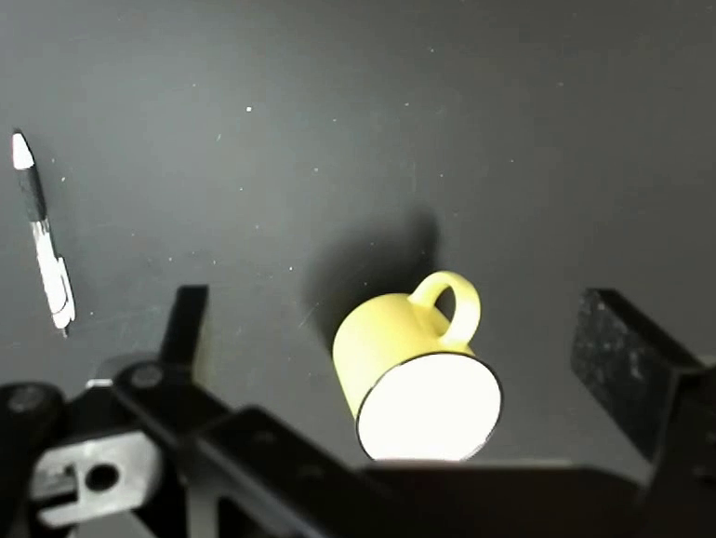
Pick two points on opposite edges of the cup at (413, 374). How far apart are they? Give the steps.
Actual size ≈ 8.9 cm
Opposite edges: (342, 391), (478, 359)
Size in pixels = √((478 - 342)² + (391 - 359)²) = 140 px
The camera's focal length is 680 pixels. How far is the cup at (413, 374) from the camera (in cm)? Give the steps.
Depth = focal length × actual size / size in pixels = 680 × 8.9 / 140 = 43.2 cm
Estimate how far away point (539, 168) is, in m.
0.466
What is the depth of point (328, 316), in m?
0.488
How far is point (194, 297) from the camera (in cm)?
14.7
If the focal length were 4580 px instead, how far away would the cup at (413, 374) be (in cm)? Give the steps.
Depth = focal length × actual size / size in pixels = 4580 × 8.9 / 140 = 291.2 cm
